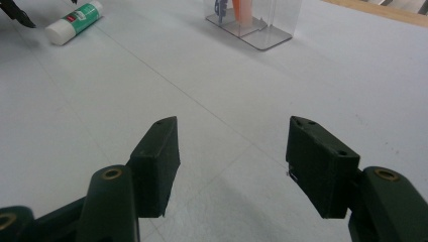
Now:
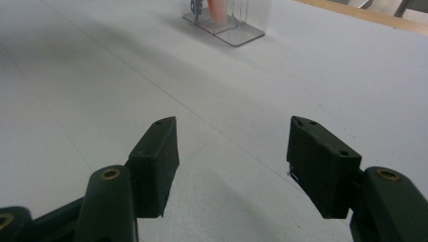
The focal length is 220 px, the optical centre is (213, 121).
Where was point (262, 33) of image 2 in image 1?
[290, 36]
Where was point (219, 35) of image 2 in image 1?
[244, 38]
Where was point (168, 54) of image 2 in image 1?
[192, 58]
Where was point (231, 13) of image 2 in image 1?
[257, 15]
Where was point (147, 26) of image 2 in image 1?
[169, 28]
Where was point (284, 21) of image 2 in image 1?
[311, 23]
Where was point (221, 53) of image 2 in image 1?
[247, 58]
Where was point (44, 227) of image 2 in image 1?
on the gripper
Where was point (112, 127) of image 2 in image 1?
[139, 135]
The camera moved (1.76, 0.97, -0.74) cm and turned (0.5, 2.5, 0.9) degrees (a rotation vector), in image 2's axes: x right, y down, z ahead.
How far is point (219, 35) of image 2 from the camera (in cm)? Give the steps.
Same point in image 1: (244, 38)
Lens distortion: small
With the camera's turn undone = (244, 38) rotated by (-0.5, -2.5, -0.9) degrees = (233, 40)
Shift in x = 233 − 219 = 14 px
Pixels from centre = 233 − 213 = 20 px
Depth = (focal length × move right − pixels from centre × move ahead) / shift = (220 × 1.76 − 20 × (-0.74)) / 14 = (387.2 − (-14.8)) / 14 = 402 / 14 = 28.7 cm
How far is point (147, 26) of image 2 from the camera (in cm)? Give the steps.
Same point in image 1: (169, 28)
Lens distortion: small
With the camera's turn undone = (169, 28) rotated by (-0.5, -2.5, -0.9) degrees = (158, 30)
Shift in x = 158 − 147 = 11 px
Pixels from centre = 158 − 213 = -55 px
Depth = (focal length × move right − pixels from centre × move ahead) / shift = (220 × 1.76 − (-55) × (-0.74)) / 11 = (387.2 − 40.7) / 11 = 346.5 / 11 = 31.5 cm
